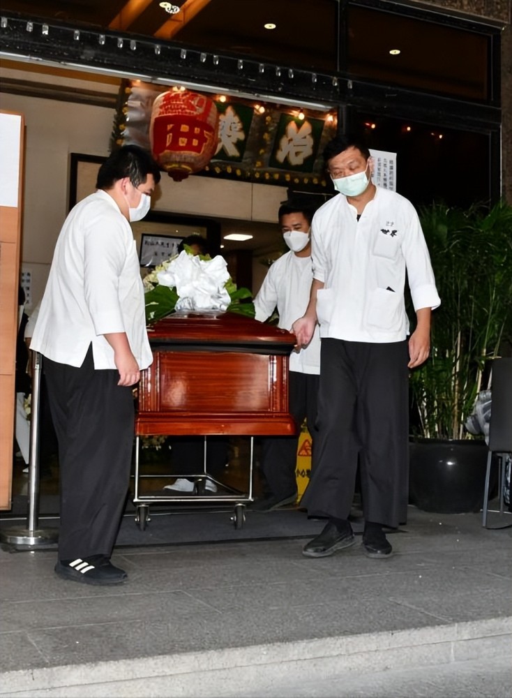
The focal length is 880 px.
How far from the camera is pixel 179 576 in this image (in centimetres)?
370

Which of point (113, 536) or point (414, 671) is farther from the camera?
point (113, 536)

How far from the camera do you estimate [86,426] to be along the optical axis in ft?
11.7

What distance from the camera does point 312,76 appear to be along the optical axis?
5980 millimetres

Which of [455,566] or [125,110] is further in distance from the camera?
[125,110]

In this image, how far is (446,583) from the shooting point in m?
3.68

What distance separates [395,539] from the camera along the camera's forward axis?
4.70 m

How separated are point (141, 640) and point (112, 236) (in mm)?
1602

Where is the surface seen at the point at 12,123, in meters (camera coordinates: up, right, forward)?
(1.18, -1.28, 4.61)

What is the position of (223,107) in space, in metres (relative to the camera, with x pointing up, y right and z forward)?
(2.19, -0.29, 8.00)

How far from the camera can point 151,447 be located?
845cm

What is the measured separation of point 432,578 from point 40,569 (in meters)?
1.69

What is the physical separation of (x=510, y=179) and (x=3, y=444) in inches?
166

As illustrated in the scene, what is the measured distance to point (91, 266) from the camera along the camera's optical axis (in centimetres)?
352

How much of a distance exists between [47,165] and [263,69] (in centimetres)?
454

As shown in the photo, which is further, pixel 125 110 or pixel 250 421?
pixel 125 110

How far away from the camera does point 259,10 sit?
19.5ft

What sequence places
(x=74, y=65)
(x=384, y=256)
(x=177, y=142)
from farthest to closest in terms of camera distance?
(x=177, y=142), (x=74, y=65), (x=384, y=256)

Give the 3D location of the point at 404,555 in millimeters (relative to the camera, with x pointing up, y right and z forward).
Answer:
(-995, 713, 4242)

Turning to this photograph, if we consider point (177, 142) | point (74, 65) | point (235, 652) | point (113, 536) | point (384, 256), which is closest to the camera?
point (235, 652)

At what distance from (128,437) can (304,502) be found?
109 cm

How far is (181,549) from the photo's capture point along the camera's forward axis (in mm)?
4312

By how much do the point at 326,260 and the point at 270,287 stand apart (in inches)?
49.0
